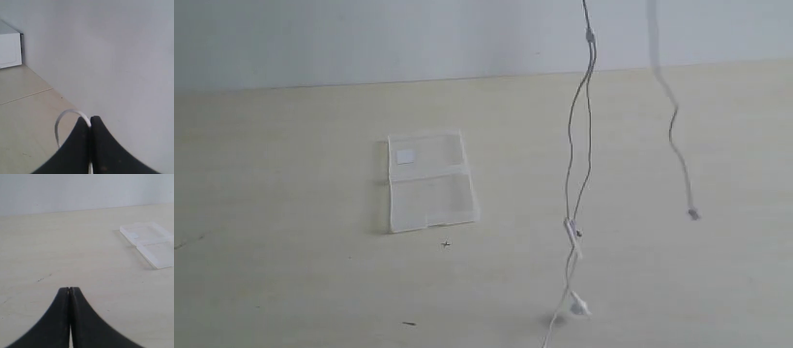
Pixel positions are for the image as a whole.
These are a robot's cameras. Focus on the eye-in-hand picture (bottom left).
[request] What's the remaining forward stroke to the case at pixel <155, 243>?
[reply] The forward offset of the case at pixel <155, 243> from the gripper's fingertips along the gripper's pointing direction is 350 mm.
[request] Would the gripper have to move left or right to meet the case at pixel <155, 243>?
[reply] With respect to the fingers, the case at pixel <155, 243> is located on the right.
